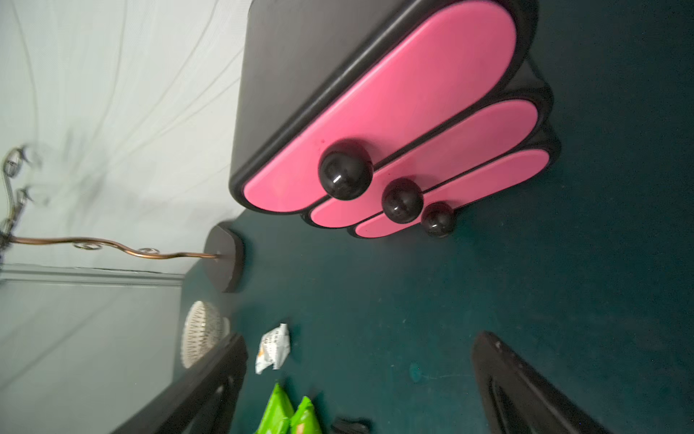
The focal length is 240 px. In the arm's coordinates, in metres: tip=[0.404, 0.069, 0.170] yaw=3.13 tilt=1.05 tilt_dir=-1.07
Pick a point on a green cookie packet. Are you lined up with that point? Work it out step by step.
Green cookie packet: at (278, 410)
Going straight down, the gripper lands at: (477, 335)
Error right in the image ≈ -0.266 m
Error up in the image ≈ -0.095 m
Image right, in the arm's axes = (cos(yaw), sin(yaw)) = (cos(3.13), sin(3.13)) = (-1.000, 0.012)
Image up, in the arm's axes = (-sin(yaw), cos(yaw)) = (-0.012, -1.000)
Move = error right · image right + error up · image up = -0.266 · (-1.000, 0.012) + (-0.095) · (-0.012, -1.000) = (0.267, 0.092) m
Target = tip + move = (0.404, 0.069) + (0.267, 0.092) = (0.671, 0.161) m
Length of the move = √(0.267² + 0.092²) = 0.282 m
Lined up (within 0.02 m)? 0.282 ≥ 0.02, so no
